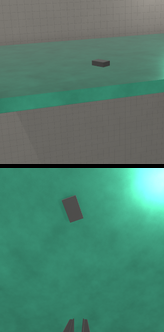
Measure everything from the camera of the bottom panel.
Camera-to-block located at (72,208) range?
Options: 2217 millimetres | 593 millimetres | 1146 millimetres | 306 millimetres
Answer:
306 millimetres
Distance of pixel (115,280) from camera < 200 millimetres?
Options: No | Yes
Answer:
No
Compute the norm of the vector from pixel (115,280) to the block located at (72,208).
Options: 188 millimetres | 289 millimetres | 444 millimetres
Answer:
188 millimetres
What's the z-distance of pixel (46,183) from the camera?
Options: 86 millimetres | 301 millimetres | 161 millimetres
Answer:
301 millimetres
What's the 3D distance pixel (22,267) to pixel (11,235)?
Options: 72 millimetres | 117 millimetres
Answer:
72 millimetres
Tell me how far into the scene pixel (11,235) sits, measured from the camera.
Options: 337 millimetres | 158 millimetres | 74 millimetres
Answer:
337 millimetres
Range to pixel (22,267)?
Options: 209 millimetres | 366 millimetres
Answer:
366 millimetres
